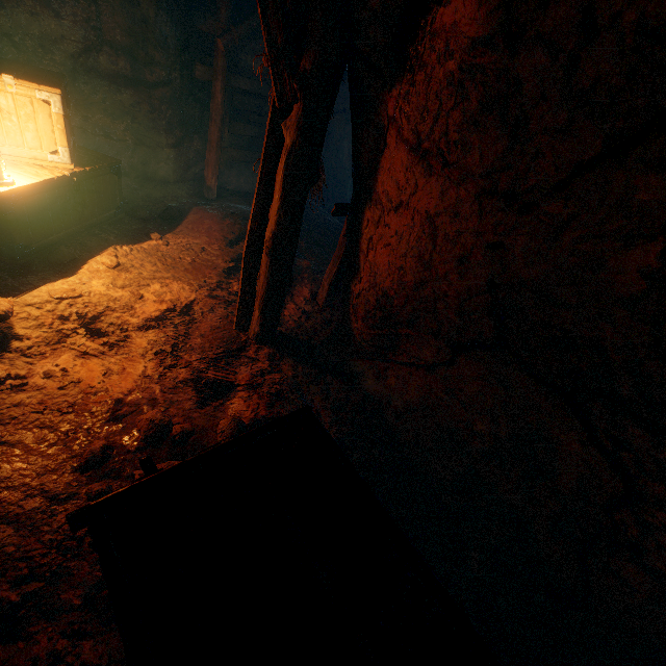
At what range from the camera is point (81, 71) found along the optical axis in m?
5.42

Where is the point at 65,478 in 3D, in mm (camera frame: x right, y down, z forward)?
(-2049, 1110, 2547)

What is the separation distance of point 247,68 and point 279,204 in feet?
18.6

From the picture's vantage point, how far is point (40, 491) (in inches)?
95.5

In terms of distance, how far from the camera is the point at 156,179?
23.9ft

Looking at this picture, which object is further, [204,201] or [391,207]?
[204,201]

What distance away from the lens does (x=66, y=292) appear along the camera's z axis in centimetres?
385

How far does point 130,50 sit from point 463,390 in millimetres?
7404

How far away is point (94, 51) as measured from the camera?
17.5ft

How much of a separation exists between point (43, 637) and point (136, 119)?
7.72 metres

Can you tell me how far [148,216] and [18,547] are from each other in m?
5.36

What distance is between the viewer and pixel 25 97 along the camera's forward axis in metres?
3.81

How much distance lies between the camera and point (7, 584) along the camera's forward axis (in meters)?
1.98

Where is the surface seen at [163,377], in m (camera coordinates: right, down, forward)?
(-1.82, 0.48, 3.59)

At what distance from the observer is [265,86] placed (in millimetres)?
6984

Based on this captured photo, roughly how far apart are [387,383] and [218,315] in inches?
93.5

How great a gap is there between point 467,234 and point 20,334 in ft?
14.0

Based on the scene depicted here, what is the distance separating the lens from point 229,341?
4176mm

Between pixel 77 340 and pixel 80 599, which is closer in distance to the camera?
pixel 80 599

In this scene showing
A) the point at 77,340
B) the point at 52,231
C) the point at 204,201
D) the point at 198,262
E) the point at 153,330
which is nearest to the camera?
the point at 77,340

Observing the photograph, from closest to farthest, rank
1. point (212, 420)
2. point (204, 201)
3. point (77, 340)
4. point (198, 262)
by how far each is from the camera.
point (212, 420)
point (77, 340)
point (198, 262)
point (204, 201)

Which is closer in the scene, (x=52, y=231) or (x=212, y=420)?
(x=212, y=420)

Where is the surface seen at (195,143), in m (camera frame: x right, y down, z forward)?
(-3.05, -4.21, 7.38)
